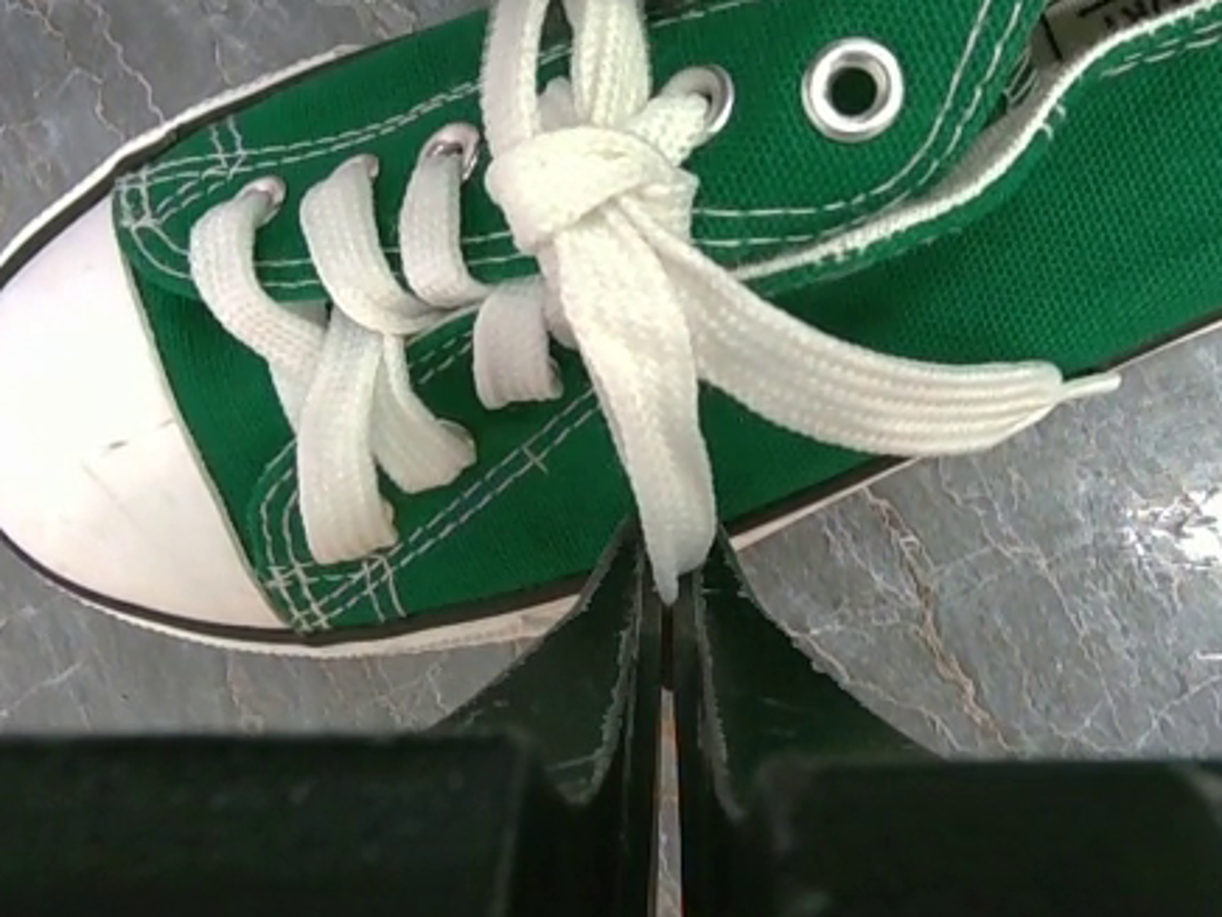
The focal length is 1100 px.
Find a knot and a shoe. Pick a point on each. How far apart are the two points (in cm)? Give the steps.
Knot: at (567, 175), depth ≈ 10.0 cm
Shoe: at (1178, 49), depth ≈ 11.3 cm
Offset in the image plane ≈ 6.4 cm
Depth offset = 11.3 − 10.0 = 1.3 cm
Straight-line distance = √(offset in the image plane² + depth offset²) = √(6.4² + 1.3²) = 6.5 cm
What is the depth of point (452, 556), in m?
0.160
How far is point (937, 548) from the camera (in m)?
0.172
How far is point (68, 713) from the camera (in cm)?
22.4
